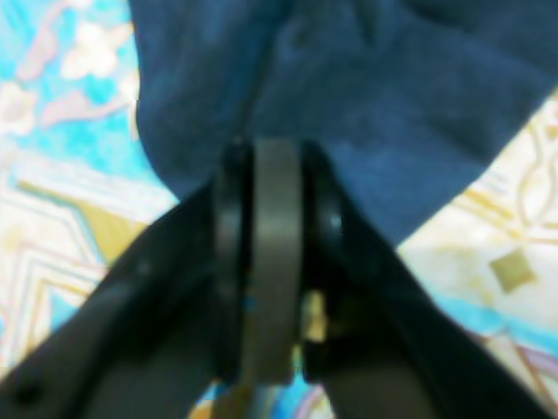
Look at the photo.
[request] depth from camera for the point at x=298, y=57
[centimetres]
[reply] It's roughly 12.2 centimetres from the lens.
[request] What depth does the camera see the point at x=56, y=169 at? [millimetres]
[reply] The depth is 136 millimetres.
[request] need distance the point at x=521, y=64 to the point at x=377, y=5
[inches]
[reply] I get 1.3 inches.
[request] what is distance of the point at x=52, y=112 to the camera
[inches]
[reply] Maybe 5.3 inches.
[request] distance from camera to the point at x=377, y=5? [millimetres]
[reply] Maybe 119 millimetres.
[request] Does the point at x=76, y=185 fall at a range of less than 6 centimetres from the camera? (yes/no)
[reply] no
